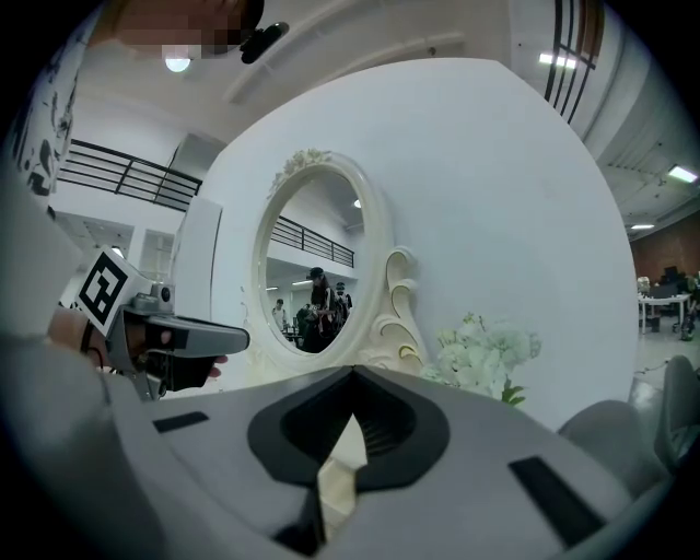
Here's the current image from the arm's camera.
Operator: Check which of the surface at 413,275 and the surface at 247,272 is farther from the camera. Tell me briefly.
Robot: The surface at 247,272 is farther.
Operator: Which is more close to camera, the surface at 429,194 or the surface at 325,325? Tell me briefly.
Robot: The surface at 429,194 sits closer.
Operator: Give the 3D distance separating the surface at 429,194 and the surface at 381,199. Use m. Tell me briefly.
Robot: The distance is about 0.104 m.
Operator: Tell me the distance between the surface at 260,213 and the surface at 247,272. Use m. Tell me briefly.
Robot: 0.230 m
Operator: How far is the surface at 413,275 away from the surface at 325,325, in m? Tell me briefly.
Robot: Approximately 0.243 m.
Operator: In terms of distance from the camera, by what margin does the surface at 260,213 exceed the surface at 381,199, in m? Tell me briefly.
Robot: Estimated 0.229 m.
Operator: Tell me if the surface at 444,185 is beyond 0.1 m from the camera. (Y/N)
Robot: Y
